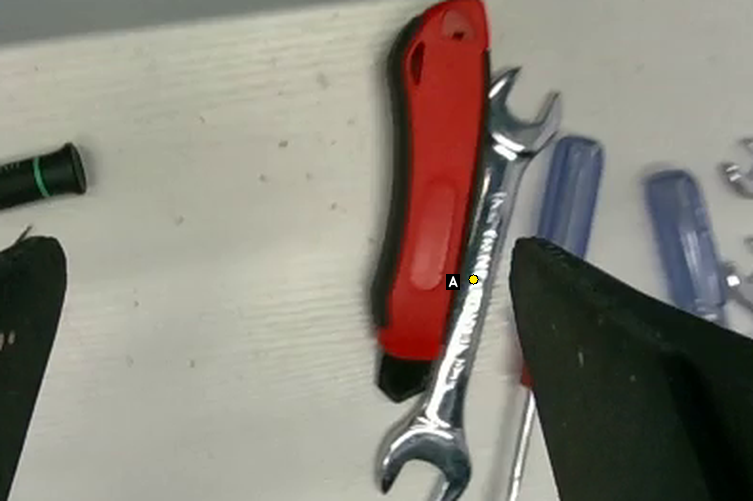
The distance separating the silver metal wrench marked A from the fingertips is 17.0cm.
